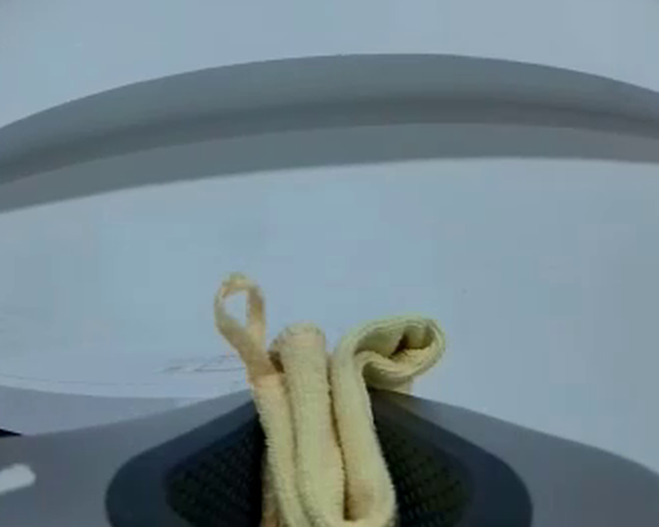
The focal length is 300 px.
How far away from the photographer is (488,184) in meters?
0.628

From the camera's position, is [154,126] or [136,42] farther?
[154,126]

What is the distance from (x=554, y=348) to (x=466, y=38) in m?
0.694

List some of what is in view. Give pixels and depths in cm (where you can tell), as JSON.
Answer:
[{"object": "cloth", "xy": [324, 444], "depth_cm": 7.6}, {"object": "microwave", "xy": [26, 402]}]

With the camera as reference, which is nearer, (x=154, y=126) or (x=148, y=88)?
(x=148, y=88)

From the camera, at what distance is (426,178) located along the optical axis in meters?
0.625

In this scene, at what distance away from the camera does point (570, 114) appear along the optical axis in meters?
0.665

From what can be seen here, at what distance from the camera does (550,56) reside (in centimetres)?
50.6

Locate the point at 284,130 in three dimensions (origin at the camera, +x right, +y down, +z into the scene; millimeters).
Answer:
(-100, -296, 634)

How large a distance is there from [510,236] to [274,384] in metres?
0.677

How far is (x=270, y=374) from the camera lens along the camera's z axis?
0.285 feet

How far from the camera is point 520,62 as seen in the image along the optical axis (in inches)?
19.82

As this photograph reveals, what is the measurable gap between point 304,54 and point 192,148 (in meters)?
0.325

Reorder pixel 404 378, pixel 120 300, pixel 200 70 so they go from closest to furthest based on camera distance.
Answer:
pixel 404 378
pixel 200 70
pixel 120 300

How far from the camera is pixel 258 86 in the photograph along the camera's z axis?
0.550 metres

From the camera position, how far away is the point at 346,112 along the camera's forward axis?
2.108 feet

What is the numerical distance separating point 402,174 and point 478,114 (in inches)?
10.79

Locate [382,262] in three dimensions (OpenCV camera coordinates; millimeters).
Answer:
(105, -2, 596)
